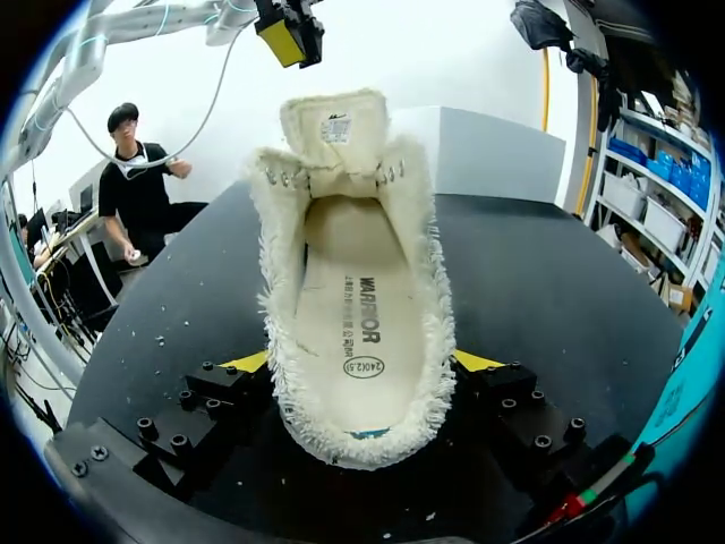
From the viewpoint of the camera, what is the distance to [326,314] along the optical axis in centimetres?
11.8

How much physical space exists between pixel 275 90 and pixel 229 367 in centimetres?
154.6

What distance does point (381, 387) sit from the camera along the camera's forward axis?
0.285 ft

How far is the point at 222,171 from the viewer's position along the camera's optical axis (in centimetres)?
132.2

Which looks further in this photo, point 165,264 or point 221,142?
point 221,142

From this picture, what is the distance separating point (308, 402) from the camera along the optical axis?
0.07 metres

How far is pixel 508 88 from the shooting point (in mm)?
1054

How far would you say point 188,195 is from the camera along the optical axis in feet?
4.49

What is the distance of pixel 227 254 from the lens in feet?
0.70

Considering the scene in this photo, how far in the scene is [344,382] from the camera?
0.09 m

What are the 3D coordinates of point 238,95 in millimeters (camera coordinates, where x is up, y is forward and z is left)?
(1065, 1030, 770)

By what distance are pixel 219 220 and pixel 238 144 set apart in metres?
1.32

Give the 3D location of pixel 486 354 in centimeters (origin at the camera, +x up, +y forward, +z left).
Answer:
(-4.9, 12.0, -7.1)

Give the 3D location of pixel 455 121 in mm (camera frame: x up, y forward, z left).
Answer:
(218, 287, -136)

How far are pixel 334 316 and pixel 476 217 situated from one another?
248 millimetres

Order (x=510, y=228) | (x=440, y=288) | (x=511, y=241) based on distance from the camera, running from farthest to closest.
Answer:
(x=510, y=228), (x=511, y=241), (x=440, y=288)

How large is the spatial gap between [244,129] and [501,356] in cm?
162.7

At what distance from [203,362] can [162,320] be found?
0.07m

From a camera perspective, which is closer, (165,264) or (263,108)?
(165,264)

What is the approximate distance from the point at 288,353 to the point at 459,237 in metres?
0.21

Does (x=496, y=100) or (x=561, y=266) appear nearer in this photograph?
(x=561, y=266)

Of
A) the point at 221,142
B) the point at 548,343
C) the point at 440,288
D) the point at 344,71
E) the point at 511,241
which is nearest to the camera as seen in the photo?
the point at 440,288

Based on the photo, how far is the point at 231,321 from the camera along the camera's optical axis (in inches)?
5.65
